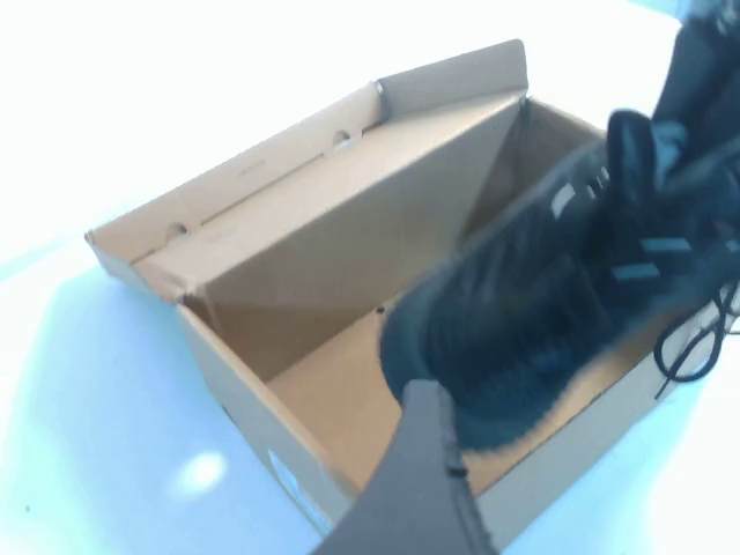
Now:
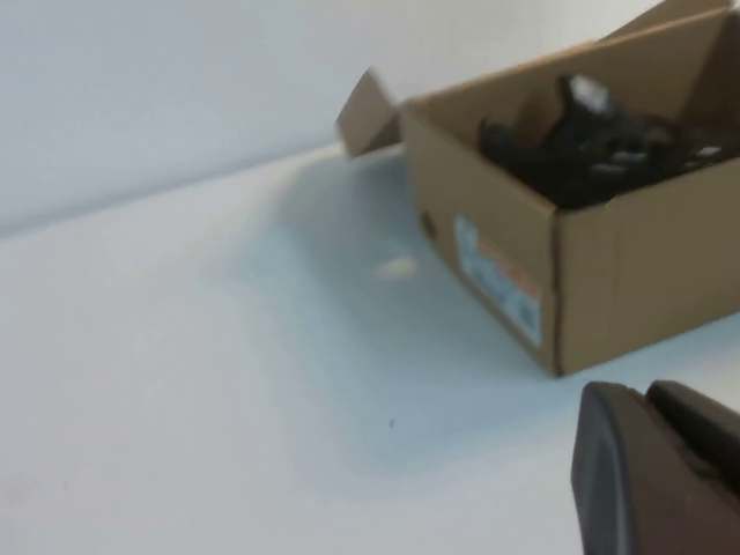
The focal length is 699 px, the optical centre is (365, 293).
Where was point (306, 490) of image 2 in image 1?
out of view
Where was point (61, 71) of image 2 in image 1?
out of view
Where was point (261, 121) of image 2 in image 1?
out of view
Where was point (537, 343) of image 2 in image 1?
out of view
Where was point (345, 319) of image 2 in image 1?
out of view
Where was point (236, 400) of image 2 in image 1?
out of view
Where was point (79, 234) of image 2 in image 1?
out of view
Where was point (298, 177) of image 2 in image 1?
[43, 321]
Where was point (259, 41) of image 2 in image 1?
out of view
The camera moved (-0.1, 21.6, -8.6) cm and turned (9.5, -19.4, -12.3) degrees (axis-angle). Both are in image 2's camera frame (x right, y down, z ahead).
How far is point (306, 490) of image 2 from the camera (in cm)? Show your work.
Same point in image 1: out of view, so can't triangulate
Estimated depth ≈ 40.3 cm
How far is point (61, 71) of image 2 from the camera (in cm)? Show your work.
Same point in image 1: out of view, so can't triangulate
Estimated depth ≈ 66.6 cm
